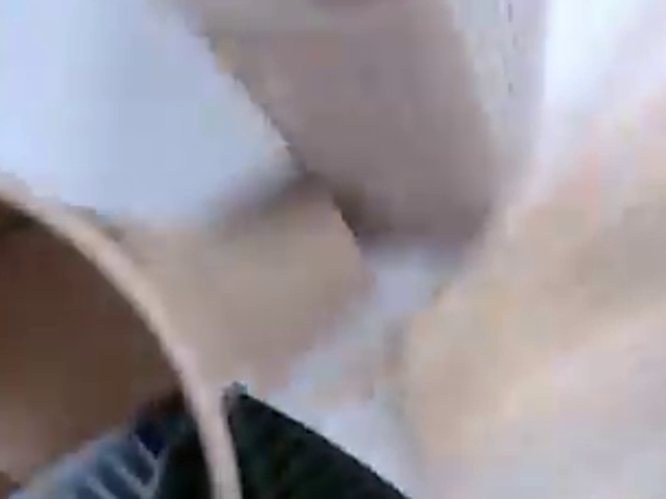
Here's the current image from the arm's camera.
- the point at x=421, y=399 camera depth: 34.7 centimetres
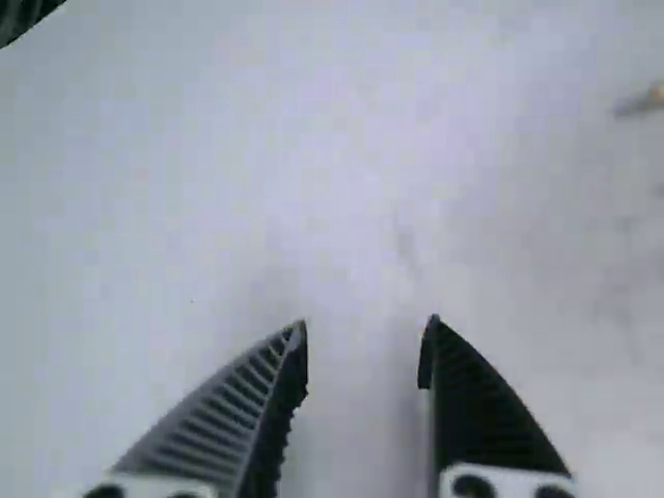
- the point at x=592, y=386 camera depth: 12.3 centimetres
